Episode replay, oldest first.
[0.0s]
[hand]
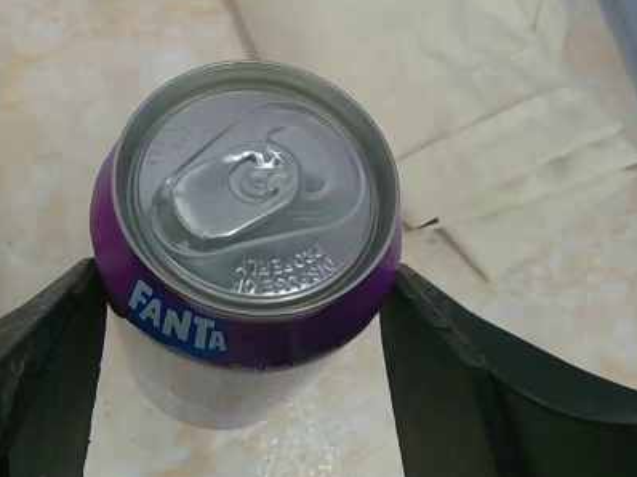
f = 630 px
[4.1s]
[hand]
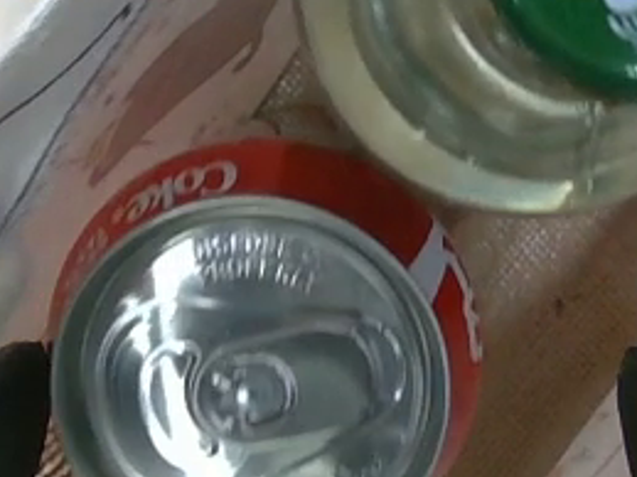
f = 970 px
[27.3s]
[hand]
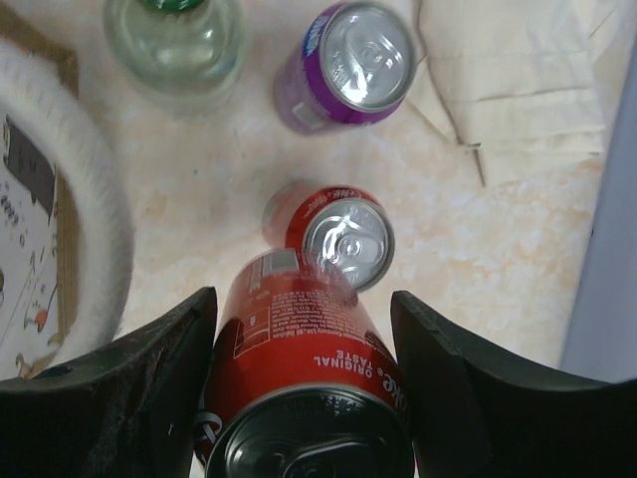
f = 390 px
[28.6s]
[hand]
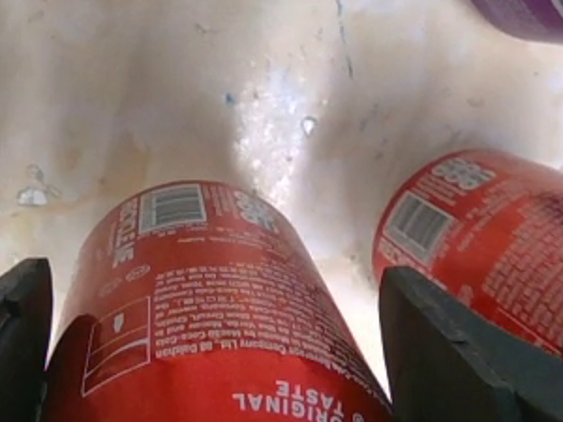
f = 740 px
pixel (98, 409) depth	104 millimetres
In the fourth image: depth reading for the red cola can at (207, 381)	102 millimetres
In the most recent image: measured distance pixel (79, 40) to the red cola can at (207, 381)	130 millimetres
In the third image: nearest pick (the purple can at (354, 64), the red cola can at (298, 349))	the red cola can
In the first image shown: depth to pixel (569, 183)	340 millimetres
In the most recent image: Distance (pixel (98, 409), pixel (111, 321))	20 millimetres
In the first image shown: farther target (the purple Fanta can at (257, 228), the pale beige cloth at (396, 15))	the pale beige cloth
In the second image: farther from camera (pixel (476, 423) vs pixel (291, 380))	pixel (476, 423)
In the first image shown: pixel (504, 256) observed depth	345 millimetres
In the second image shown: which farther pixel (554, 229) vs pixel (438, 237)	pixel (554, 229)
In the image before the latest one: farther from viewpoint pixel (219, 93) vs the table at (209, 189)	the table at (209, 189)
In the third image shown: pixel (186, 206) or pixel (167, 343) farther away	pixel (186, 206)
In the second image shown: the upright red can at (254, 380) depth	126 millimetres
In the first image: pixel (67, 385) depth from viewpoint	108 millimetres
